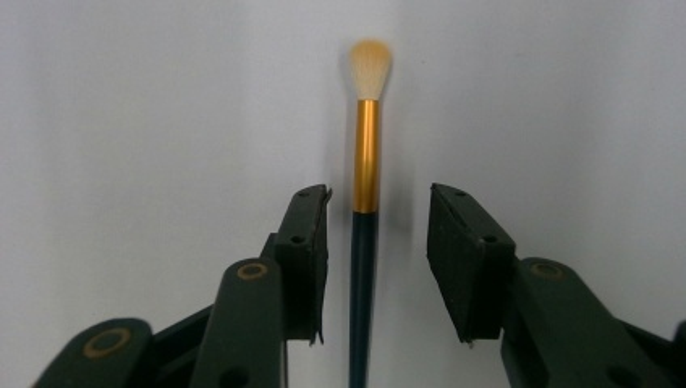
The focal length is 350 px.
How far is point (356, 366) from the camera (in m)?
0.13
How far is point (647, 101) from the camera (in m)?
0.10
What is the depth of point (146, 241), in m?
0.13
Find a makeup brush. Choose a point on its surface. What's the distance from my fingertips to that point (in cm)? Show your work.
Where the fingertips would meet: at (373, 217), depth ≈ 11.4 cm
Makeup brush: at (369, 52), depth ≈ 10.7 cm
Ahead = object depth - fingertip depth = 10.7 - 11.4 = -0.7 cm
Right of the fingertips ≈ -0.2 cm
Down from the fingertips ≈ -5.1 cm
Distance = √(ahead² + right² + down²) = √((-0.7)² + (-0.2)² + (-5.1)²) = 5.2 cm
